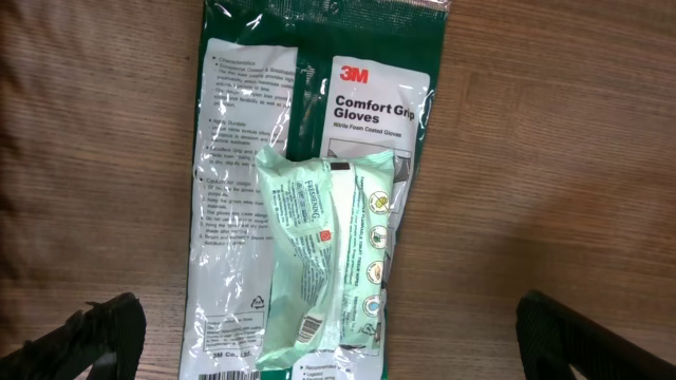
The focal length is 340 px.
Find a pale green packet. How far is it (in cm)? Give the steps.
Location: (324, 193)
Opposite edges: (325, 158), (325, 348)
Size in pixels = 348 − 158 = 190 px
Real size ≈ 10.8 cm
Depth = focal length × real size ÷ size in pixels = 340 × 10.8 ÷ 190 = 19.3 cm
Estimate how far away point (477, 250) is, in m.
0.238
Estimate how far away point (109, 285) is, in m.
0.211
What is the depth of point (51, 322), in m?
0.210
